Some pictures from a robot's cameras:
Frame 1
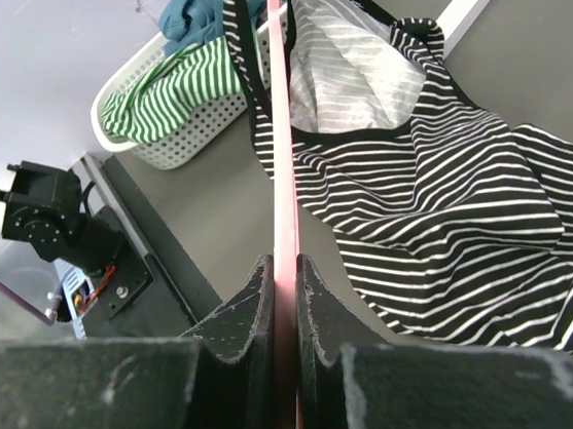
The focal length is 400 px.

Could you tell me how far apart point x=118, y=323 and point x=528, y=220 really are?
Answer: 43.0 cm.
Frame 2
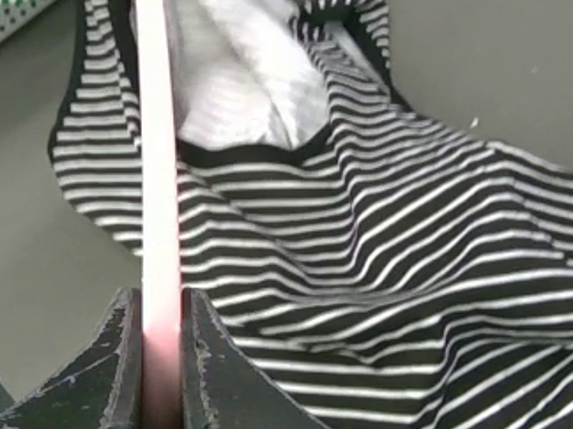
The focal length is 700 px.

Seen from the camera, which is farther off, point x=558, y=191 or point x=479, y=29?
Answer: Point x=479, y=29.
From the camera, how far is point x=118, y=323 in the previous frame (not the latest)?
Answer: 47.1 cm.
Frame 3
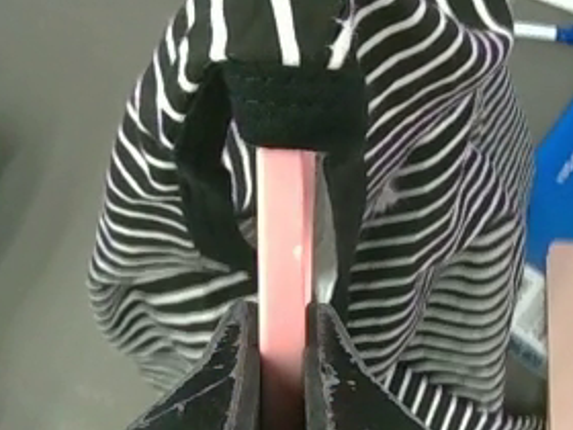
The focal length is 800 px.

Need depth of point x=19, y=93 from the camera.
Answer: 67.9 cm.
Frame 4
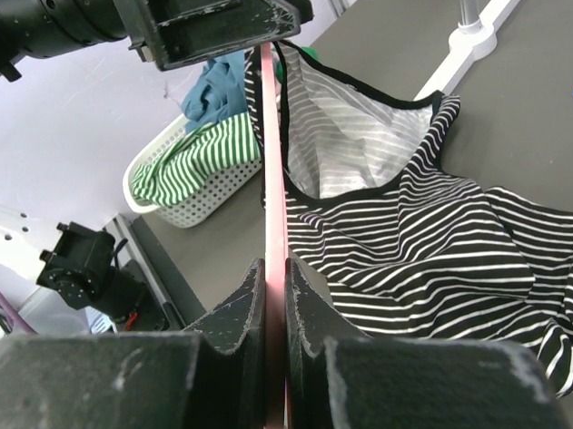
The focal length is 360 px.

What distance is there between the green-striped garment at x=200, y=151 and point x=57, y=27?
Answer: 25.1 cm.
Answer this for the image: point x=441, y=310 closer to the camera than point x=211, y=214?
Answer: Yes.
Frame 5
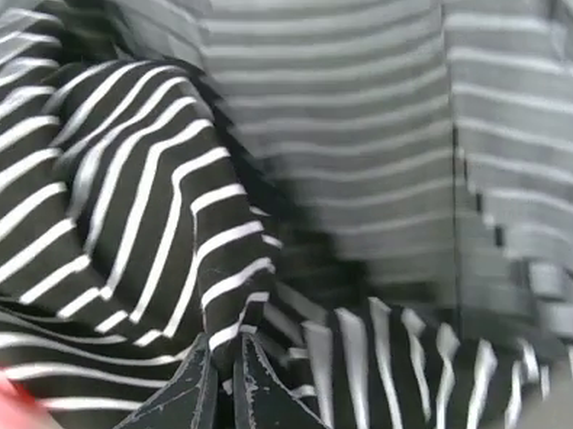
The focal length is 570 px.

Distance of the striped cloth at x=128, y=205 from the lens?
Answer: 17.9 cm.
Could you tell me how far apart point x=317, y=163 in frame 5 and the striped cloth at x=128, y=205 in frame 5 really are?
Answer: 7.0 cm.
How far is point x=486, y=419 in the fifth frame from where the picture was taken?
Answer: 17.4 cm.
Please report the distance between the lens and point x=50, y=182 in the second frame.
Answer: 46.7 cm.
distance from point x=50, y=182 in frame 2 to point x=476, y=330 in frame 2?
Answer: 29.3 cm.
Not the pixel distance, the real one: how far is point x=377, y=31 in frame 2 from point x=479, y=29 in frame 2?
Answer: 6.4 cm.
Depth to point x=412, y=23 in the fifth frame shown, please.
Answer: 20.8 cm.
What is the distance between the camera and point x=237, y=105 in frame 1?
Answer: 54.8 cm.
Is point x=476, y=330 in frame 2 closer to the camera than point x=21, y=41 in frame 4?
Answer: No.
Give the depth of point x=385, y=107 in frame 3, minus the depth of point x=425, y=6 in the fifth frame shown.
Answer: -6.2 cm.
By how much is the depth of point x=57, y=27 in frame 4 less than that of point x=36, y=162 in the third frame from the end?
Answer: 41.5 cm.
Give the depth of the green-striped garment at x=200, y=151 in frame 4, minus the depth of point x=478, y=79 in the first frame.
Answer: 8.3 cm.
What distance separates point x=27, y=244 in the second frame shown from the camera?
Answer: 44.2 cm.
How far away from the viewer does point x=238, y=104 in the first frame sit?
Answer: 54.7 cm.
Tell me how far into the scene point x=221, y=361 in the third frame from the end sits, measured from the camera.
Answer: 11.1 cm.
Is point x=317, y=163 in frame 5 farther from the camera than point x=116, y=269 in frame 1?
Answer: No.
